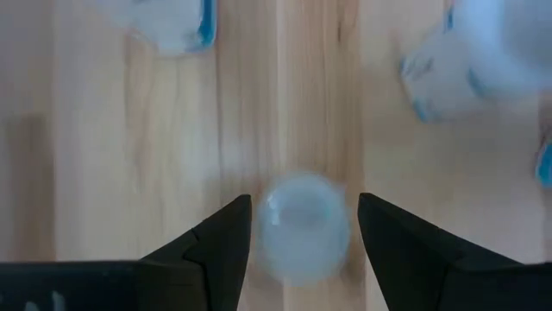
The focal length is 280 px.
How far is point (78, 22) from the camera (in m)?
0.160
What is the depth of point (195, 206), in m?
0.152
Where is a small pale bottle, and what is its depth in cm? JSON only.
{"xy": [300, 227], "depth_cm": 14.4}
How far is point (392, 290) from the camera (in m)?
0.081
